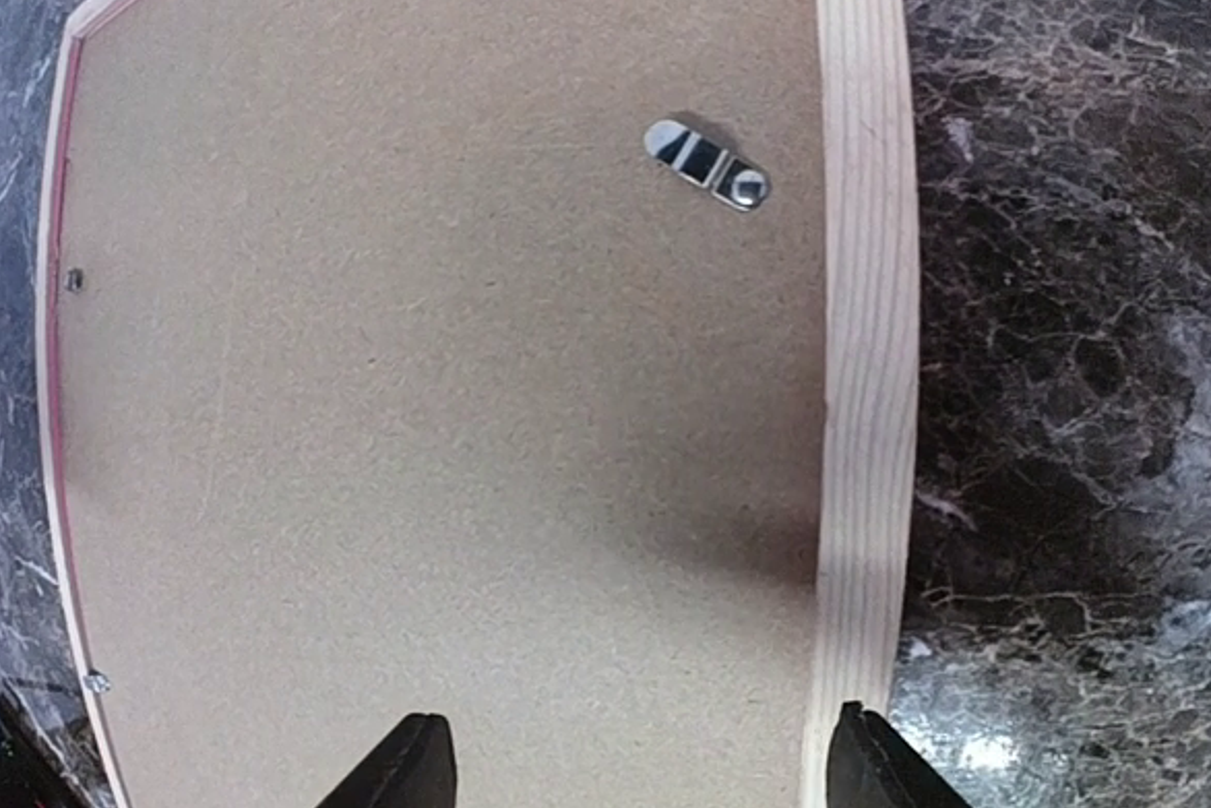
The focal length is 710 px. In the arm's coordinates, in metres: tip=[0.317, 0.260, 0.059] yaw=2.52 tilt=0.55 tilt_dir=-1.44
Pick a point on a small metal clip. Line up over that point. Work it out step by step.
Small metal clip: at (672, 143)
Where the gripper would land: (714, 660)
Gap right in the picture ≈ -0.006 m
Gap up in the picture ≈ 0.094 m
Picture right, in the arm's axes = (cos(yaw), sin(yaw)) = (cos(2.52), sin(2.52)) = (-0.813, 0.582)
Picture up, in the arm's axes = (-sin(yaw), cos(yaw)) = (-0.582, -0.813)
Move = gap right · picture right + gap up · picture up = -0.006 · (-0.813, 0.582) + 0.094 · (-0.582, -0.813) = (-0.050, -0.080) m
Target = tip + move = (0.317, 0.260) + (-0.050, -0.080) = (0.267, 0.180) m
Distance to move = √((-0.050)² + (-0.080)²) = 0.094 m
Lined up to begin with (within 0.02 m)? 0.094 ≥ 0.02, so no
